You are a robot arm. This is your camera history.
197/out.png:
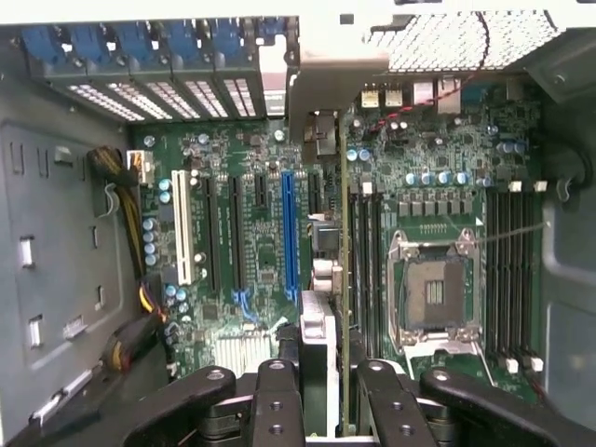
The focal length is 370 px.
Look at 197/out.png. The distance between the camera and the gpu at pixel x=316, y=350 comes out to 12.2 cm.
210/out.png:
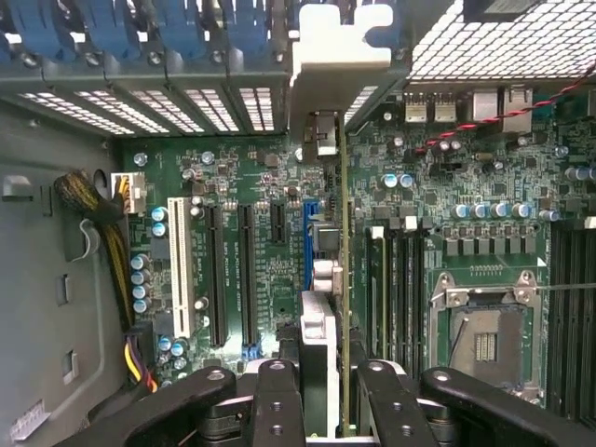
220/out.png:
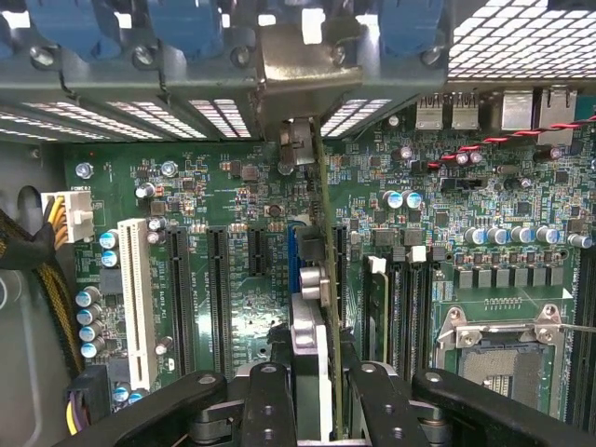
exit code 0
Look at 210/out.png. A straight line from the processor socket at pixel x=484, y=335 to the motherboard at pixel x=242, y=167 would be 19.5 cm long.
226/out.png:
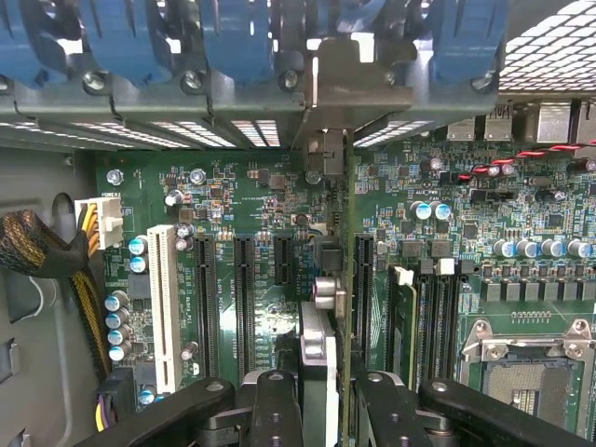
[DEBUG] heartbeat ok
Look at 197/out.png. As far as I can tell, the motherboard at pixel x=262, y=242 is 29.2 cm from the camera.
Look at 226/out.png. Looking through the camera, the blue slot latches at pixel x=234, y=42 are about 6.4 cm away.
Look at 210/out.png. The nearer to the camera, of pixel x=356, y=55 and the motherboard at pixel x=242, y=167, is pixel x=356, y=55.
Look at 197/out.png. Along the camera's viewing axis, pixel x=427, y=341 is 29.7 cm out.
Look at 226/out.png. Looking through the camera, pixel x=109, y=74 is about 7.5 cm away.
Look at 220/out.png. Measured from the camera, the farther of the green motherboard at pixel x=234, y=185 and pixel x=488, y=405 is the green motherboard at pixel x=234, y=185.
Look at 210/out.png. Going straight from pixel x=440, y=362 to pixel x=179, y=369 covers 17.3 cm.
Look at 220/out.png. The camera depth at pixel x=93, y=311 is 18.7 cm.
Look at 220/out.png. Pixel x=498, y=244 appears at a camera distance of 20.1 cm.
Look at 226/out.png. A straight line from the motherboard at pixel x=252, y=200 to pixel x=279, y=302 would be 5.6 cm long.
